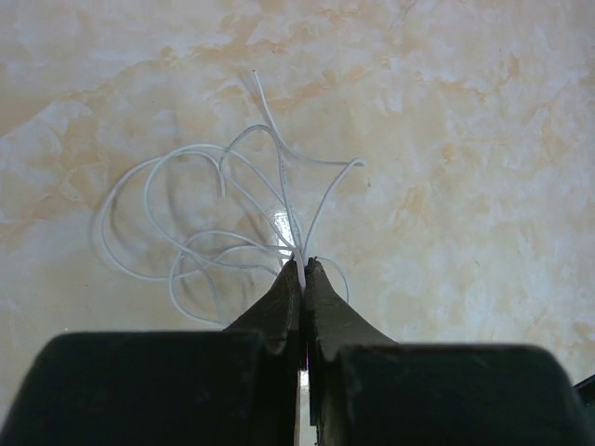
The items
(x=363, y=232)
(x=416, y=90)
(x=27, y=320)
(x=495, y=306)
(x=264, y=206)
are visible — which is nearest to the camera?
(x=27, y=320)

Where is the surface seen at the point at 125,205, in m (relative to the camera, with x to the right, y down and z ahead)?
(-0.083, -0.008, 0.170)

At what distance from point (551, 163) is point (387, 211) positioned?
7.31 inches

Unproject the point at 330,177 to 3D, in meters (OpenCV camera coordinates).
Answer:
(0.017, -0.027, 0.218)

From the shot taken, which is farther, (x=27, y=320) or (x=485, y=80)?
(x=485, y=80)

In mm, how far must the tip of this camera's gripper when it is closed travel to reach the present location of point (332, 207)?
76

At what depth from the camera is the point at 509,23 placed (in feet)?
0.98

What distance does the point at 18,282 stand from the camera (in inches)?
5.94

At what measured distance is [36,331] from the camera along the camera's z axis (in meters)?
0.15

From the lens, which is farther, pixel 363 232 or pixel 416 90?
pixel 416 90

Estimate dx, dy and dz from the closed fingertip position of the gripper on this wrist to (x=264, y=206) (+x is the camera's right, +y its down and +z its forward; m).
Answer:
(-0.022, -0.028, 0.050)

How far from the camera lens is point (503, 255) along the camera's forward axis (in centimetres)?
28.0

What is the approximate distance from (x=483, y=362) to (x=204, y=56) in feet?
0.65

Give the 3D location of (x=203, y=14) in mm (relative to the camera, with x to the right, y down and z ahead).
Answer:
(-52, -111, 190)

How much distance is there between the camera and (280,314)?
0.09 metres

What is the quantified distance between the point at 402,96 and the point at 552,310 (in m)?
0.22

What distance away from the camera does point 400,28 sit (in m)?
0.25

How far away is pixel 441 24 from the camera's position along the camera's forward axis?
264 mm

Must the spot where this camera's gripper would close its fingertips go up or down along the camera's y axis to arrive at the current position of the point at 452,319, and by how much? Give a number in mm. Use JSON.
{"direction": "down", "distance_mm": 48}

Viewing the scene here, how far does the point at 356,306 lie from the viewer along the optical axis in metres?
0.22

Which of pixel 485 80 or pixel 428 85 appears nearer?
pixel 428 85

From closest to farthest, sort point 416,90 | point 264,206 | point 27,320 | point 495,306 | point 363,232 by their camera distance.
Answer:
point 27,320, point 264,206, point 363,232, point 416,90, point 495,306

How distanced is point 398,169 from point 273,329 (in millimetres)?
184

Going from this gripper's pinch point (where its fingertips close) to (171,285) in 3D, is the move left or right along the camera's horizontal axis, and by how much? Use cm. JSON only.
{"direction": "left", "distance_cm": 6.4}

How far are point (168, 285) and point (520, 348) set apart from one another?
0.17 metres

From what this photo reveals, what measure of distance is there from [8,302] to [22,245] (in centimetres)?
2.4

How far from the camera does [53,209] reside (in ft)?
0.52
